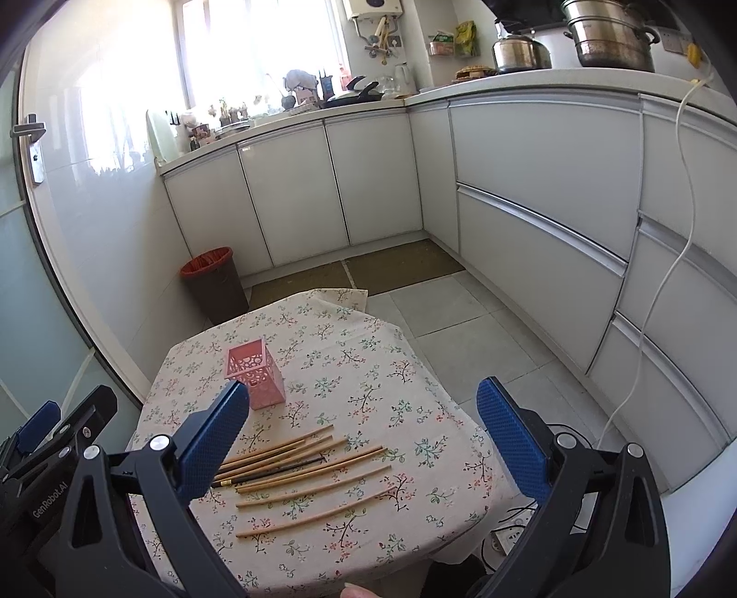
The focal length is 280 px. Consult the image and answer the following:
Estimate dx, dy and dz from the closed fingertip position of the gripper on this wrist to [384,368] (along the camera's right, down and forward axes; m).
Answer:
(0.036, 0.080, 0.370)

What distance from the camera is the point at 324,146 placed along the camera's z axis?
1120mm

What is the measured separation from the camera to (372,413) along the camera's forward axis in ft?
1.398

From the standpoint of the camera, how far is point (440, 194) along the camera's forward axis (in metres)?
1.132

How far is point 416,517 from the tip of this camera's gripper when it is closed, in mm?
281

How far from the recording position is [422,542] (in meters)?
0.246

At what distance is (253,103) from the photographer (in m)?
1.375

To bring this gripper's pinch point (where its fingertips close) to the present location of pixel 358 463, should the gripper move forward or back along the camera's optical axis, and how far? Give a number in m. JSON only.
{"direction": "forward", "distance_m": 0.228}

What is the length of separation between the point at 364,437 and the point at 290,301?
1.421 ft

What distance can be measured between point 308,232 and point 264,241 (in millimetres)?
222

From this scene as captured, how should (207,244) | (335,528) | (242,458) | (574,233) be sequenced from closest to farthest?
(335,528), (242,458), (574,233), (207,244)

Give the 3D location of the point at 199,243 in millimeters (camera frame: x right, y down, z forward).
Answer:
(-814, -299, 1214)

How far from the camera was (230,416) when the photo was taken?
93 mm

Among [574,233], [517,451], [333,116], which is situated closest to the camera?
[517,451]

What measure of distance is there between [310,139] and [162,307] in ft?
3.075

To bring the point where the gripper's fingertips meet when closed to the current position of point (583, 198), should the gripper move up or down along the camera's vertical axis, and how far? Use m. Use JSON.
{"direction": "up", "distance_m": 0.261}

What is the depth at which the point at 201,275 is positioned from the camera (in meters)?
1.012

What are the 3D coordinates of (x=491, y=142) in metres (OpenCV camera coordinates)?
(0.375, -0.473, 0.673)

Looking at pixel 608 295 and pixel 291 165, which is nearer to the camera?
pixel 608 295

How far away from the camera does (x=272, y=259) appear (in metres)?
1.366

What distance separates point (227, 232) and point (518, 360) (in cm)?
132.0

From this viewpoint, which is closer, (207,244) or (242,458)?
(242,458)

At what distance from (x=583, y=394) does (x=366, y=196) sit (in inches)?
47.59

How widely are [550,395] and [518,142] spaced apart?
2.225 ft

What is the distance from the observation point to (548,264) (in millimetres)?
624

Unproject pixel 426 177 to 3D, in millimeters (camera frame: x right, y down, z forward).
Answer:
(290, -589, 1205)

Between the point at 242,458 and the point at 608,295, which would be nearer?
the point at 242,458
